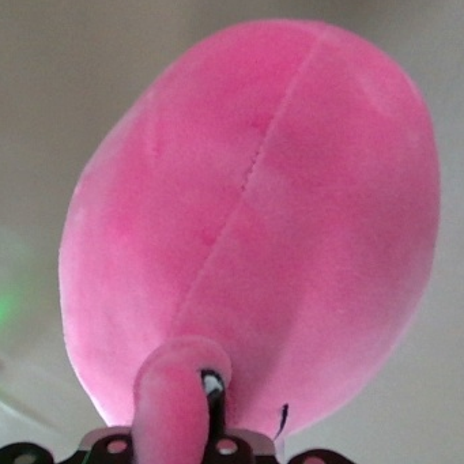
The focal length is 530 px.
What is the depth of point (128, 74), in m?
0.52
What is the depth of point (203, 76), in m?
0.18
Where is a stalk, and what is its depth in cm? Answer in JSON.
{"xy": [174, 437], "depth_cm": 11.5}
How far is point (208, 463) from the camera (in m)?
0.11
